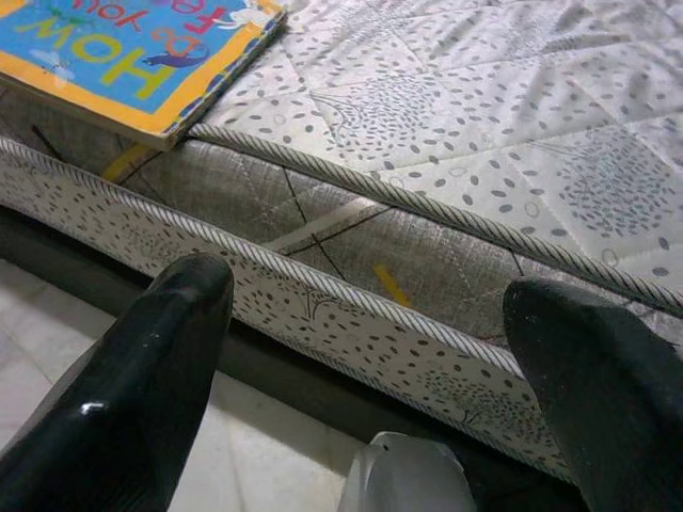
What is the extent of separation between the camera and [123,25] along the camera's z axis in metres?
0.32

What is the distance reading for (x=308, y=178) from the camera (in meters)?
0.27

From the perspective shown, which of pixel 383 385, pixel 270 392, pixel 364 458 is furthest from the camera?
pixel 270 392

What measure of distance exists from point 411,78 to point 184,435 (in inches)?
12.63

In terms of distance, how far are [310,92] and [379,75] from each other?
59mm

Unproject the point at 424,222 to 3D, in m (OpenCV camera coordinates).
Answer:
(0.046, -0.019, 0.249)

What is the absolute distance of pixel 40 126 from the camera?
1.062 ft

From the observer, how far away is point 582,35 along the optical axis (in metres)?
0.38

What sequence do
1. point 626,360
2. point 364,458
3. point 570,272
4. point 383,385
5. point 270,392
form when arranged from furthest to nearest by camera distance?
point 270,392
point 383,385
point 364,458
point 570,272
point 626,360

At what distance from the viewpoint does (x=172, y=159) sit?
0.963 feet

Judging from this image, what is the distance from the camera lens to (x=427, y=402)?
365mm

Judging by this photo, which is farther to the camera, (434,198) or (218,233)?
(218,233)

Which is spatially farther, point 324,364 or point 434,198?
point 324,364

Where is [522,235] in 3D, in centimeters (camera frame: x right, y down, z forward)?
(9.9, -1.1, 24.1)

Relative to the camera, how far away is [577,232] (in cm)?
24.3

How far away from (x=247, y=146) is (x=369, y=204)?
0.09m

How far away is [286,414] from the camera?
568mm

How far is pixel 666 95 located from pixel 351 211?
0.27 meters

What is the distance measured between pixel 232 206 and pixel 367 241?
9.8 cm

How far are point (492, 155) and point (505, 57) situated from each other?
131mm

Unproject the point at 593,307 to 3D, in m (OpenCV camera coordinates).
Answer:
(0.043, 0.009, 0.074)

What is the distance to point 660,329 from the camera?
0.22m

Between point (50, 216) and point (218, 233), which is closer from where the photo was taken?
point (218, 233)
